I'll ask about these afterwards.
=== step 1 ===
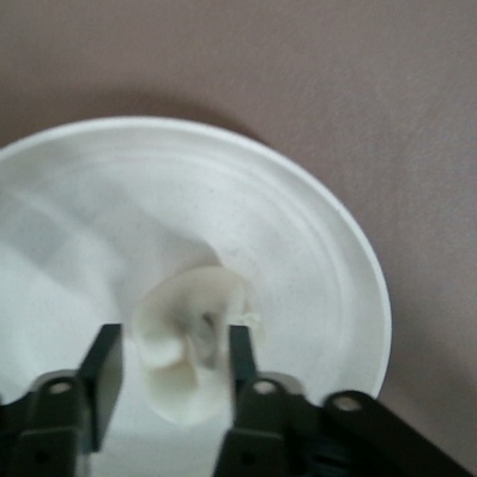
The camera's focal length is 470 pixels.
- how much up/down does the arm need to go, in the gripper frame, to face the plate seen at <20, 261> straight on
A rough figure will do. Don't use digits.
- Three centimetres up.
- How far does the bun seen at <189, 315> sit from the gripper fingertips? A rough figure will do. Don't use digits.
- Two centimetres.
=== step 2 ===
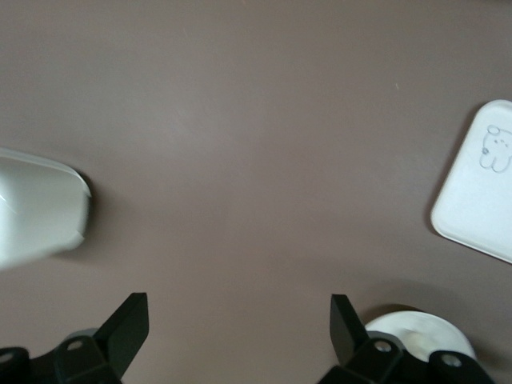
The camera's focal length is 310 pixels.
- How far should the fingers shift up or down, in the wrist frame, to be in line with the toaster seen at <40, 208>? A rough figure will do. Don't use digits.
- Two centimetres up.
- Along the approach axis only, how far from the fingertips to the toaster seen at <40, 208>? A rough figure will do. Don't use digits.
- Twenty-six centimetres.
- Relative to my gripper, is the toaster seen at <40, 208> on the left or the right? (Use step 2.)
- Left.
